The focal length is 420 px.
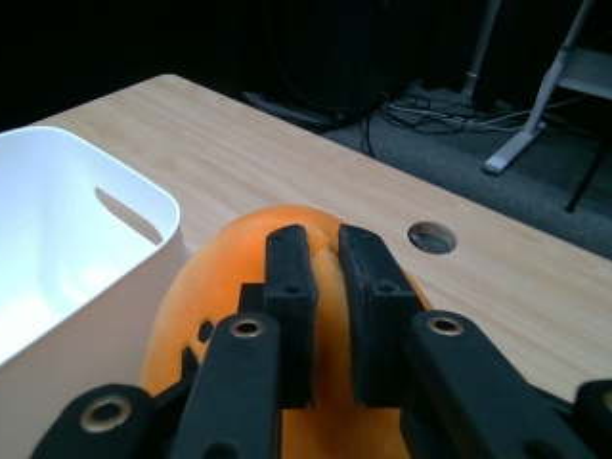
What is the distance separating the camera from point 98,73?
1462mm

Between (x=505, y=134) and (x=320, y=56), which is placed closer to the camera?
(x=320, y=56)

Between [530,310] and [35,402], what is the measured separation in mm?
376

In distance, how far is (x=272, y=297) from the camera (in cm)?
7.4

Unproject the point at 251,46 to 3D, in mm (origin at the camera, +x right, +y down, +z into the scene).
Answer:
(-228, -762, 1720)

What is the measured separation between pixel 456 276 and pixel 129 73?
61.12 inches

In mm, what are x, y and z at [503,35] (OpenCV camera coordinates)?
(848, -834, 1819)

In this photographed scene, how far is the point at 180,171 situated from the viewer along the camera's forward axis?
1.657 ft

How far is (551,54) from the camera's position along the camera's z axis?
179.9 cm

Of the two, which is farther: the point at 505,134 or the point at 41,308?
the point at 505,134

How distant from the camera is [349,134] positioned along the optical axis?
1.82 meters

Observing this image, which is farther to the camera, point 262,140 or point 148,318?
point 262,140

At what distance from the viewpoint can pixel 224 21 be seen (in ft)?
5.08

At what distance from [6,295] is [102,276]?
7.4 cm

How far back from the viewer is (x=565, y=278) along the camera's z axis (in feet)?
1.33

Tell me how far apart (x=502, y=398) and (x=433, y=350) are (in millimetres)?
12

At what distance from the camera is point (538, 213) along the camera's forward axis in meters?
1.49

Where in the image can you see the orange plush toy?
(257, 276)
